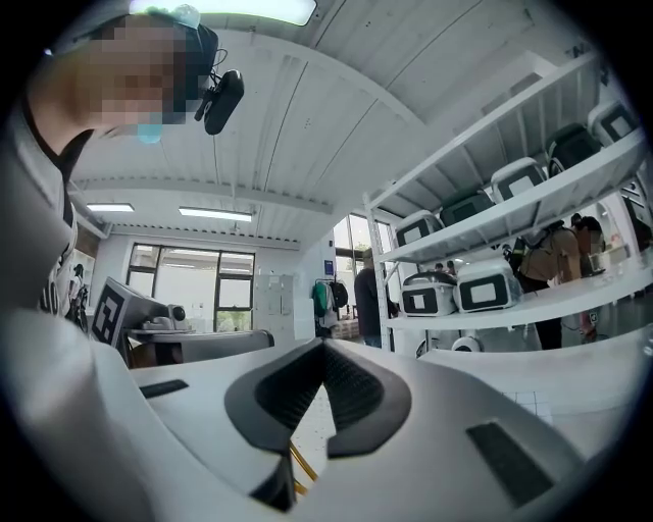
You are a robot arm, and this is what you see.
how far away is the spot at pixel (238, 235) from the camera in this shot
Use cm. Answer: 326.8 centimeters.
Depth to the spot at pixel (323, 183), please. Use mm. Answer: 2076 millimeters.
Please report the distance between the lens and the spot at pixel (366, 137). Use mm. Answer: 1391 millimeters.
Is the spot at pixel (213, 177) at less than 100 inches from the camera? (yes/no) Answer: Yes.
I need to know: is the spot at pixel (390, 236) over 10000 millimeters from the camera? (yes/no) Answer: No.
